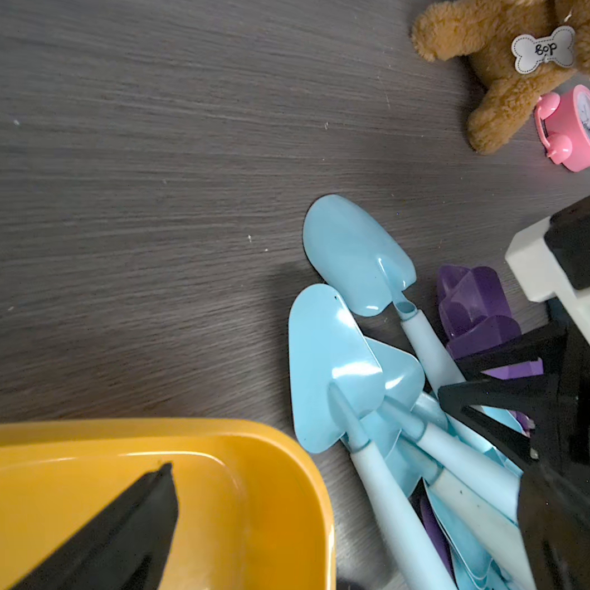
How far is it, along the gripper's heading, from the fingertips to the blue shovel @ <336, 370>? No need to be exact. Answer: 12 cm
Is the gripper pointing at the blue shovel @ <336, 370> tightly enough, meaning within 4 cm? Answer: No
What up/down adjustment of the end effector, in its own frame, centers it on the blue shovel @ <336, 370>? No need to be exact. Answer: Down 6 cm
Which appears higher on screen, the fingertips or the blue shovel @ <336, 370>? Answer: The blue shovel @ <336, 370>
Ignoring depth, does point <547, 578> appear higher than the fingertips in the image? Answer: No
